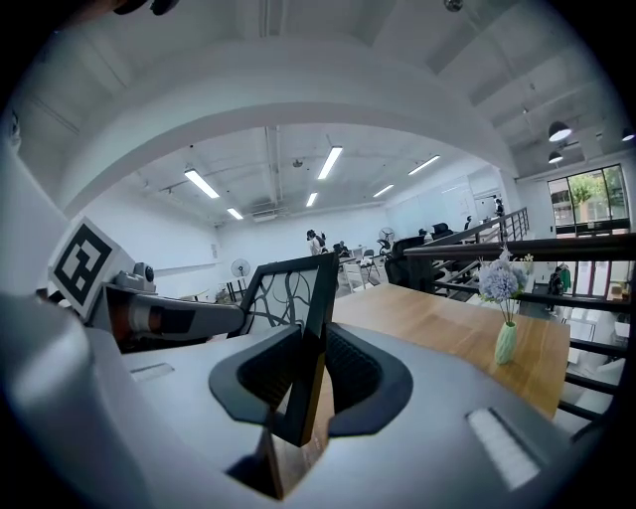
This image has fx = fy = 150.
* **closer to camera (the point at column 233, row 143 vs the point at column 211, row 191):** The point at column 233, row 143
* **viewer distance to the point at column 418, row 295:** 0.8 meters
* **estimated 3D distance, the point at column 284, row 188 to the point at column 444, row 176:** 5.7 meters
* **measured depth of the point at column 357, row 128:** 2.8 meters
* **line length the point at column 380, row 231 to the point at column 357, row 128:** 4.6 meters
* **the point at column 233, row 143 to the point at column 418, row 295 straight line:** 3.5 meters
